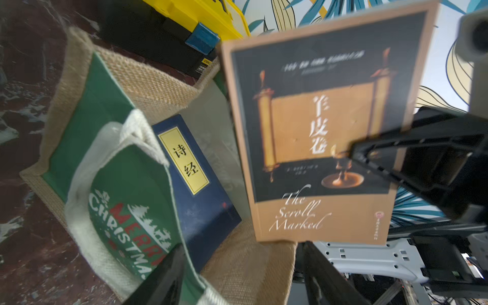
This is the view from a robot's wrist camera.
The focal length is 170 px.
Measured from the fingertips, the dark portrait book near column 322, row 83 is 4.9 in away.
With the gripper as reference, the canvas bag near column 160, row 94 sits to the left.
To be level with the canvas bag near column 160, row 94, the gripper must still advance 3.8 in.
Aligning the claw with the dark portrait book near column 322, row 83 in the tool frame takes 2.5 in right and 2.9 in up.
